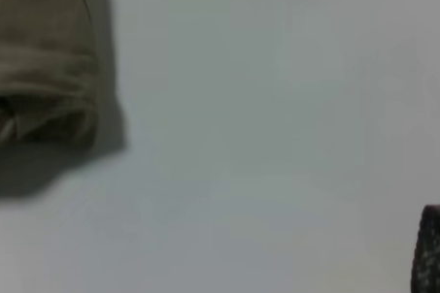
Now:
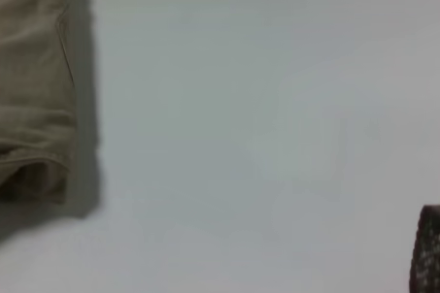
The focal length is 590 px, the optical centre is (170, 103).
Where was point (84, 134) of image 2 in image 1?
[106, 71]
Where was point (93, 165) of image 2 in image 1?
[118, 101]
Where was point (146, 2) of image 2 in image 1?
out of view
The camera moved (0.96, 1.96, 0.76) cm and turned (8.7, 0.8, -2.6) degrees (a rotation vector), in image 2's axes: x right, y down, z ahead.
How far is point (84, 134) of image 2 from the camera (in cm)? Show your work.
Match in image 1: (106, 71)
Lens distortion: small
With the camera's turn undone = (106, 71) rotated by (-8.7, -0.8, 2.6) degrees = (97, 158)
Disparity in y = 158 - 134 = 24 px
Pixels from centre = 158 - 103 = 55 px
Depth = (focal length * move down - pixels from centre * move ahead) / disparity = (590 * 1.96 - 55 * 0.76) / 24 = (1156.4 - 41.8) / 24 = 1114.6 / 24 = 46.4 cm
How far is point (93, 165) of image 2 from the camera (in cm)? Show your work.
Match in image 1: (118, 101)
Lens distortion: small
With the camera's turn undone = (118, 101) rotated by (-8.7, -0.8, 2.6) degrees = (107, 189)
Disparity in y = 189 - 165 = 24 px
Pixels from centre = 189 - 103 = 86 px
Depth = (focal length * move down - pixels from centre * move ahead) / disparity = (590 * 1.96 - 86 * 0.76) / 24 = (1156.4 - 65.36) / 24 = 1091.04 / 24 = 45.5 cm
